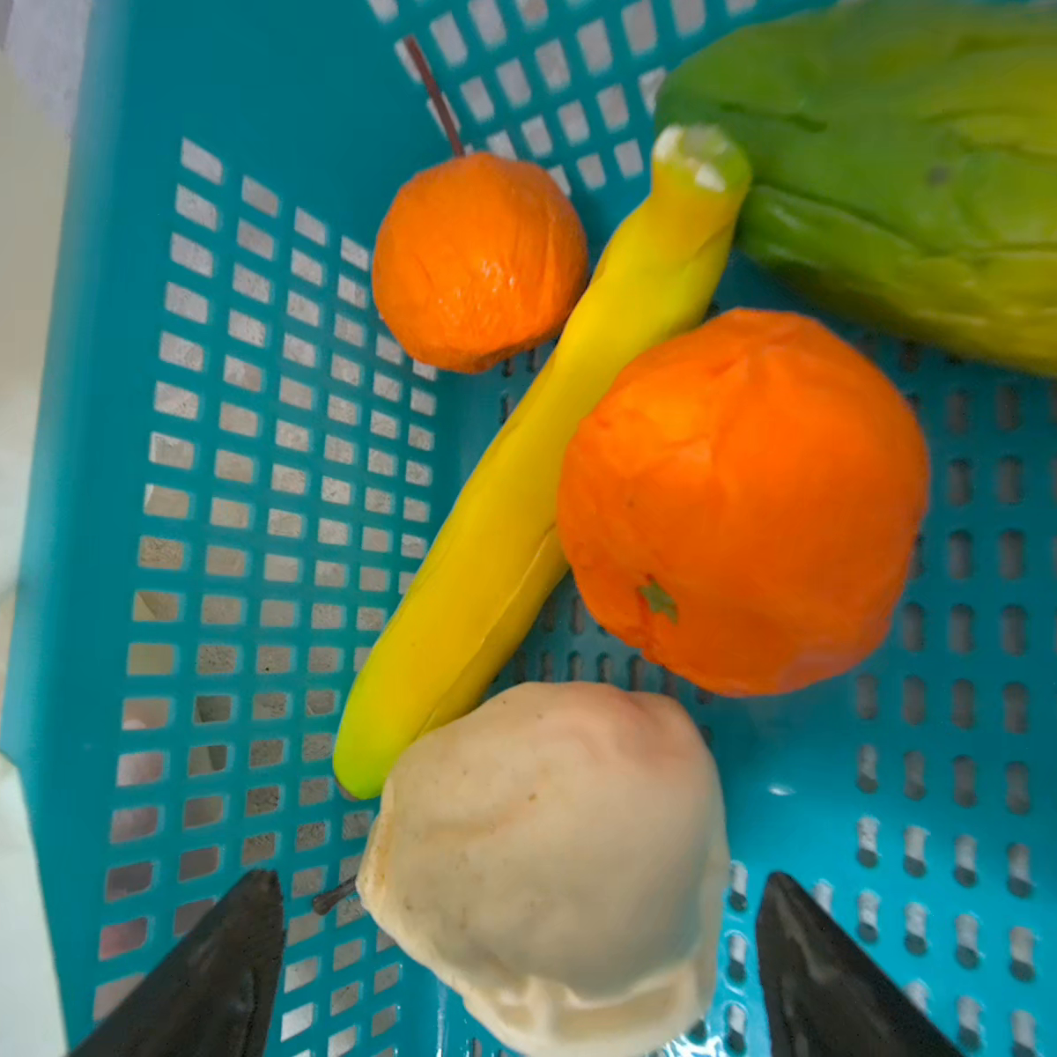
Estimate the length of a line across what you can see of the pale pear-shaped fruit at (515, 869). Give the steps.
True span ≈ 8.0 cm
Edge pixels: (359, 869), (729, 869)
Apparent span = 729 − 359 = 370 px
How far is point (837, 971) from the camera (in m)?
0.07
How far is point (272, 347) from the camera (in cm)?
15.2
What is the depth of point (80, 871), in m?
0.12
